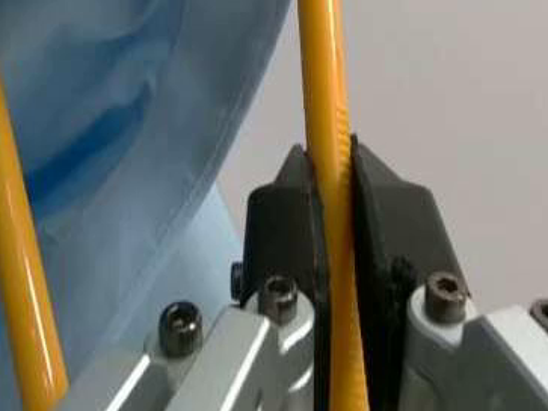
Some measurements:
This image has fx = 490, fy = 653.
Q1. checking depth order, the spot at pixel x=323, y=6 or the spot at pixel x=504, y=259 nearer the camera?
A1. spot at pixel x=323, y=6

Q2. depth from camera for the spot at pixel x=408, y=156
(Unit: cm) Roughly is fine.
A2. 57

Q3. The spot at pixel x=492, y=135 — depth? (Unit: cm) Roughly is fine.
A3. 57

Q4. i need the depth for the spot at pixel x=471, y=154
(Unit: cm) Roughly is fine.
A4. 57

